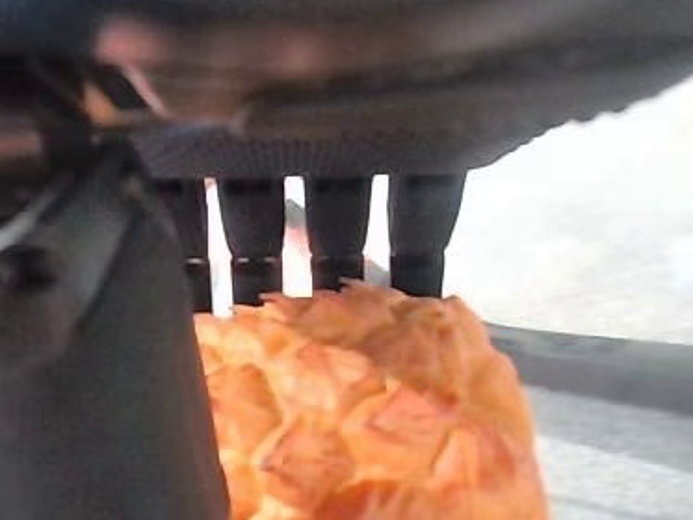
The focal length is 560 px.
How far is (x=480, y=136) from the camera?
69 millimetres

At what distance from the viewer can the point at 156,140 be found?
66 mm

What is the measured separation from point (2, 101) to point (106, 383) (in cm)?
2.6

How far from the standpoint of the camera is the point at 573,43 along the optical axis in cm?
5.4

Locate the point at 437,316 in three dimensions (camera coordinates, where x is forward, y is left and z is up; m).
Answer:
(0.107, -0.017, -0.011)

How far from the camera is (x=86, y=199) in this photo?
46mm

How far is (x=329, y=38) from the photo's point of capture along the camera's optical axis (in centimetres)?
4.9

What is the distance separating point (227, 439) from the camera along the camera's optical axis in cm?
8.8

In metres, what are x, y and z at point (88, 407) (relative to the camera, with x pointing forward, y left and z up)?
(0.046, 0.023, -0.013)

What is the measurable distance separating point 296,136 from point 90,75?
2.2 cm

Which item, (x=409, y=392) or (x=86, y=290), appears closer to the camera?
(x=86, y=290)

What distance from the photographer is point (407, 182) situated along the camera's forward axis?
108mm

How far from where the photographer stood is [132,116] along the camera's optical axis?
0.175 ft

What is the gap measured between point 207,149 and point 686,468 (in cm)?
57.0

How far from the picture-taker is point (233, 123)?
0.056m

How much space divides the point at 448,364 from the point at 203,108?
6.7 cm

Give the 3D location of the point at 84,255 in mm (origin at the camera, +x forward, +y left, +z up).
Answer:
(44, 22, 0)

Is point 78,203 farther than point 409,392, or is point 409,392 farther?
point 409,392

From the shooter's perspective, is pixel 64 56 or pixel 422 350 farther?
pixel 422 350

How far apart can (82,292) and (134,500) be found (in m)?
0.023

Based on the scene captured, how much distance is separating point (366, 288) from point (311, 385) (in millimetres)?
26
